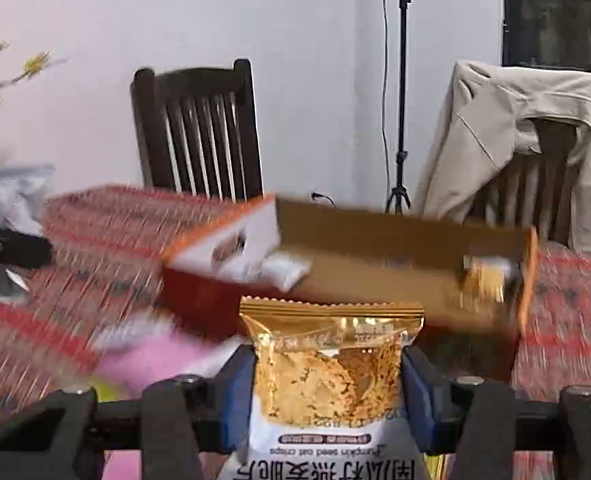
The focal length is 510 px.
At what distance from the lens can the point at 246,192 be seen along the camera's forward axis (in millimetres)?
1331

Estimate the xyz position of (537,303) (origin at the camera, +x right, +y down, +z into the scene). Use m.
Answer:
(0.249, 0.066, 0.479)

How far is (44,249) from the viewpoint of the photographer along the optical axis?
1.032 feet

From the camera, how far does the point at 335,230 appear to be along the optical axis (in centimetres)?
60.2

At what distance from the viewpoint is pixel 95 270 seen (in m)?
0.587

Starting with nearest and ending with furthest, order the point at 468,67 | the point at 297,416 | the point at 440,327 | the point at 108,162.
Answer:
1. the point at 297,416
2. the point at 440,327
3. the point at 108,162
4. the point at 468,67

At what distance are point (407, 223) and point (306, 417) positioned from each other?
18.27 inches

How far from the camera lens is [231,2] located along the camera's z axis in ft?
3.956

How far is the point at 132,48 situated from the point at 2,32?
12.45 inches

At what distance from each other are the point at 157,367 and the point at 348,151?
1.741 m

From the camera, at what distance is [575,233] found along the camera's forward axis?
1.118 meters

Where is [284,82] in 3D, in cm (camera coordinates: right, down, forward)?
(-3.6, -48.4, 151.1)

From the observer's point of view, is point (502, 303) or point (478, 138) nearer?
point (502, 303)

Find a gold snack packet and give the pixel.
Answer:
[332,360]

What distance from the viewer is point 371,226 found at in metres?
0.579

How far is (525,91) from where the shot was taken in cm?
110.7

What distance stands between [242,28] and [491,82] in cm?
66.6

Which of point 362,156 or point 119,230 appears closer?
point 119,230
